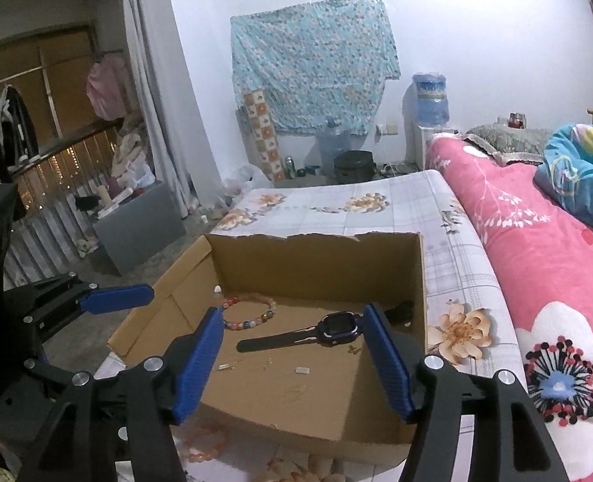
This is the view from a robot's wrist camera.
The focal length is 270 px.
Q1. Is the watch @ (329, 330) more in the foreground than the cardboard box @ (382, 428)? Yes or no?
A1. no

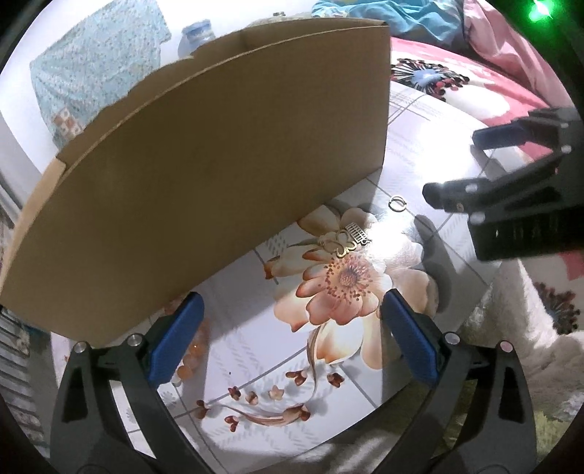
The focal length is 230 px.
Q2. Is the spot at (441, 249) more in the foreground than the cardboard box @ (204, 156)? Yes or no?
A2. no

